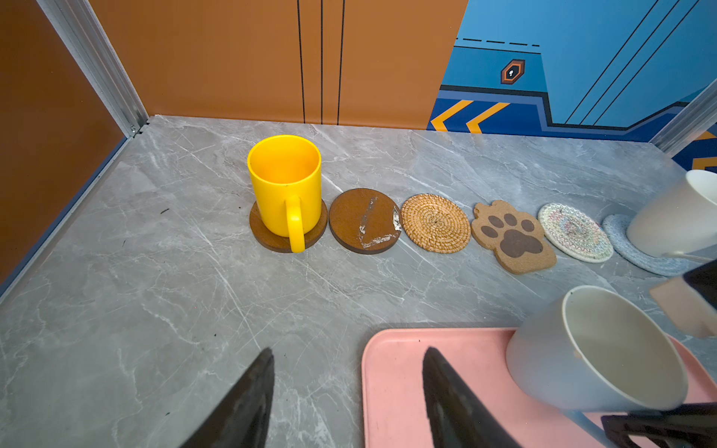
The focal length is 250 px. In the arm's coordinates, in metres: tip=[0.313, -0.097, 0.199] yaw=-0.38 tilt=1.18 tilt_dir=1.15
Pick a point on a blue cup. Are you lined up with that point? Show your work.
Blue cup: pixel (598, 349)
Where the gripper would land if lowered vertically: (325, 418)
Offset right in the image: about 0.248 m
Offset up in the image: about 0.041 m
Image right, in the arm's axes = (cos(yaw), sin(yaw)) = (cos(-0.38), sin(-0.38)) = (0.929, -0.371)
Image up, in the arm's axes = (-sin(yaw), cos(yaw)) = (0.371, 0.929)
Move = offset right * image right + offset up * image up = 0.248 * (0.929, -0.371) + 0.041 * (0.371, 0.929) = (0.246, -0.054) m
New position = tip + move = (0.313, -0.097) + (0.246, -0.054) = (0.559, -0.151) m
Length of the move = sqrt(0.246^2 + (-0.054)^2) = 0.252 m
Lined up (within 0.02 m)? 0.252 >= 0.02, so no
